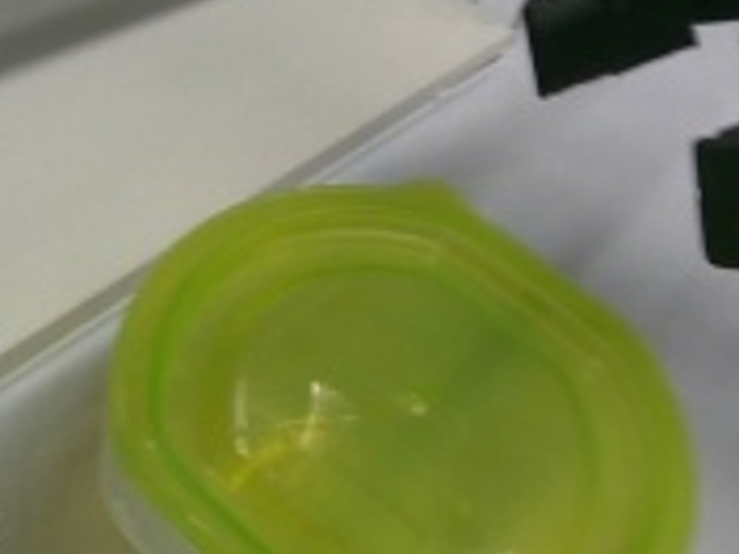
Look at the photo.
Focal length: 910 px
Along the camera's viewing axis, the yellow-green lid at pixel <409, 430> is 17.7 cm out.
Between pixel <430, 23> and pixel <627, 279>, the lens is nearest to pixel <627, 279>.
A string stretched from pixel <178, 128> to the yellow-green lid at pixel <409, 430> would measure 13.4 cm.
